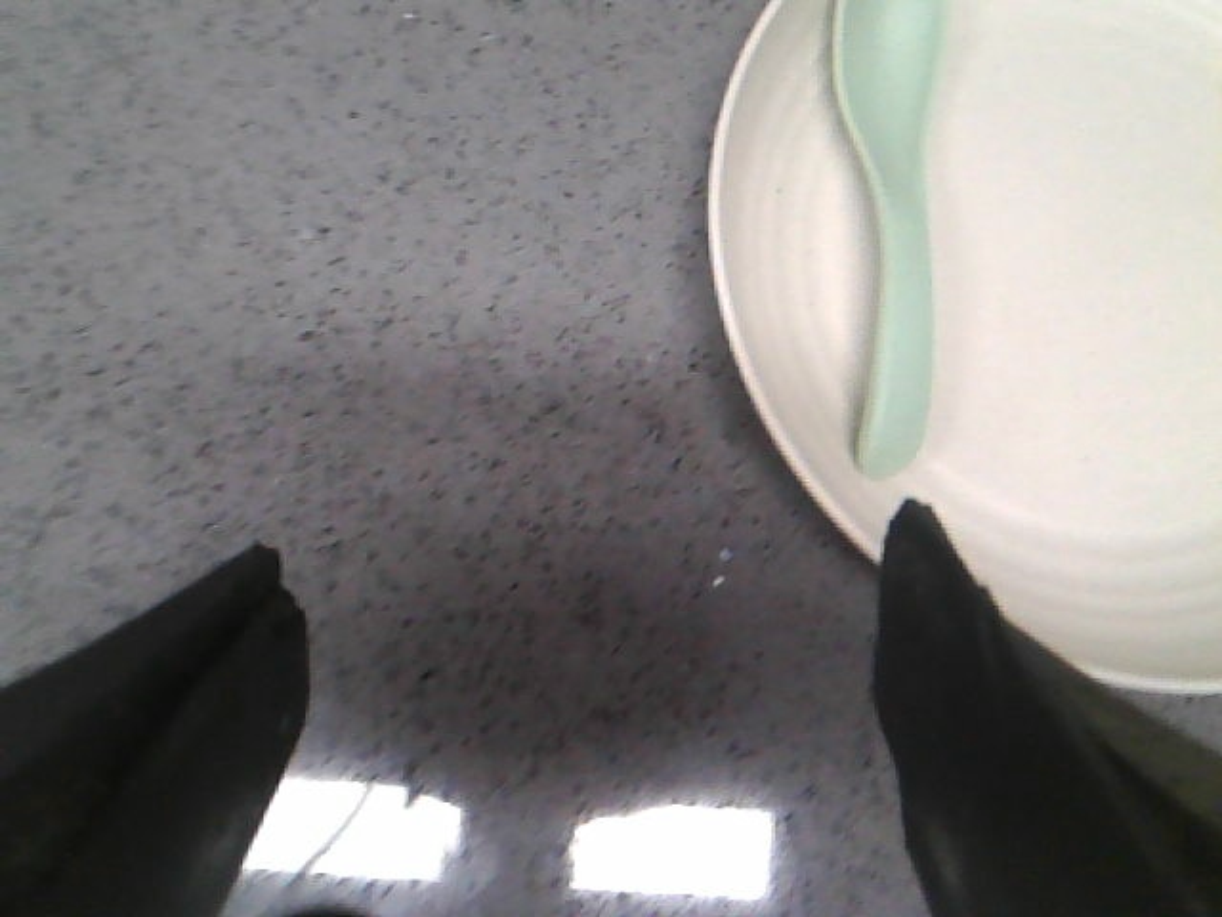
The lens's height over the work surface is 24cm.
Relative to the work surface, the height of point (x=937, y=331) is 0cm.
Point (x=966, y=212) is 0cm above the work surface.
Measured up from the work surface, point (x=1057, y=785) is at 16cm.
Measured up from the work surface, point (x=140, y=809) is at 16cm.
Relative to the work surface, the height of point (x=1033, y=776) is 16cm.
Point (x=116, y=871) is 16cm above the work surface.
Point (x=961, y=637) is 15cm above the work surface.
